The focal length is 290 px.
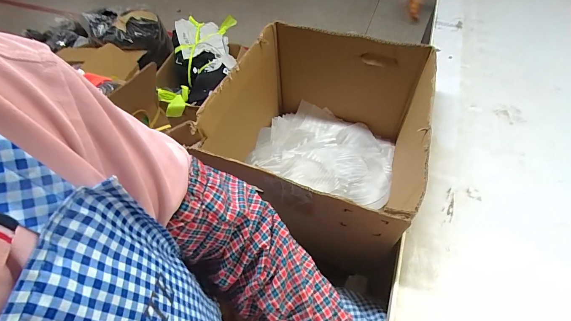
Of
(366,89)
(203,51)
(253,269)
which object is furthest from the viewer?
(203,51)

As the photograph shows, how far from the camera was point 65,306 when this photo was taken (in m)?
0.148

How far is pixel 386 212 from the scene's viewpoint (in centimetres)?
35.9

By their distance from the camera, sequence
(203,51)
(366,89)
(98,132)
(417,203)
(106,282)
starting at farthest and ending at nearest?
(203,51)
(366,89)
(417,203)
(98,132)
(106,282)

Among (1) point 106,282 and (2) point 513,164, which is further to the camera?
(2) point 513,164

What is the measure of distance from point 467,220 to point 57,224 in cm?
50.0

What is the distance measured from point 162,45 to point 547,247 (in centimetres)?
185.8

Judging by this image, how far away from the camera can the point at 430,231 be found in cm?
43.7

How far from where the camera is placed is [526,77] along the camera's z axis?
2.104ft

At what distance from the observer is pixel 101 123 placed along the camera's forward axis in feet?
0.618

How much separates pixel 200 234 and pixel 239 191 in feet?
0.212

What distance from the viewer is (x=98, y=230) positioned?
17.1 cm

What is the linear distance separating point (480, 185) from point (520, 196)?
0.062 m

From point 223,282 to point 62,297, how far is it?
0.167 meters

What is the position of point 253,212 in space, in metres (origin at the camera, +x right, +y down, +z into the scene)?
(-0.034, 0.056, 0.313)

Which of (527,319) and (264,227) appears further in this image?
(527,319)

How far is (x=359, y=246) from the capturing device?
0.456 m

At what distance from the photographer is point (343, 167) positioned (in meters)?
0.709

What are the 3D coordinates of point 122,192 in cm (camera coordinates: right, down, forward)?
(-10.0, 2.0, 18.2)

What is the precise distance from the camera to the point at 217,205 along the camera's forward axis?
269mm

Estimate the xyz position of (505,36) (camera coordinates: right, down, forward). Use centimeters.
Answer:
(57.6, -32.3, 74.4)

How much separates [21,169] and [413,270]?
0.427 metres

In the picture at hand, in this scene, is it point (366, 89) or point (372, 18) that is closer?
point (366, 89)
